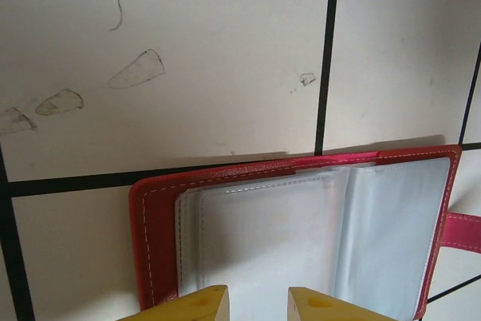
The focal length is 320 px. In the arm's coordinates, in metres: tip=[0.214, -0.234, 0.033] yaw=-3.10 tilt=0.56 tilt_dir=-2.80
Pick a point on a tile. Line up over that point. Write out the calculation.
Tile: pixel (75, 239)
Spot straight below the gripper: (233, 275)
Error right in the picture ≈ -0.044 m
Error up in the picture ≈ 0.020 m
Picture right, in the arm's axes = (cos(yaw), sin(yaw)) = (cos(-3.10), sin(-3.10)) = (-0.999, -0.042)
Picture up, in the arm's axes = (-sin(yaw), cos(yaw)) = (0.042, -0.999)
Move = error right * picture right + error up * picture up = -0.044 * (-0.999, -0.042) + 0.020 * (0.042, -0.999) = (0.045, -0.018) m
Goal = tip + move = (0.214, -0.234) + (0.045, -0.018) = (0.259, -0.252) m
Distance to move = sqrt(0.045^2 + (-0.018)^2) = 0.048 m
Lined up already (within 0.02 m)? 0.048 >= 0.02, so no
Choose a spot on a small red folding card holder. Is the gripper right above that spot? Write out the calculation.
Small red folding card holder: pixel (153, 196)
Spot straight below the gripper: (233, 275)
Error right in the picture ≈ -0.023 m
Error up in the picture ≈ 0.032 m
Picture right, in the arm's axes = (cos(yaw), sin(yaw)) = (cos(-3.10), sin(-3.10)) = (-0.999, -0.042)
Picture up, in the arm's axes = (-sin(yaw), cos(yaw)) = (0.042, -0.999)
Move = error right * picture right + error up * picture up = -0.023 * (-0.999, -0.042) + 0.032 * (0.042, -0.999) = (0.024, -0.031) m
Goal = tip + move = (0.214, -0.234) + (0.024, -0.031) = (0.238, -0.265) m
Distance to move = sqrt(0.024^2 + (-0.031)^2) = 0.039 m
Lined up (within 0.02 m)? 0.039 >= 0.02, so no
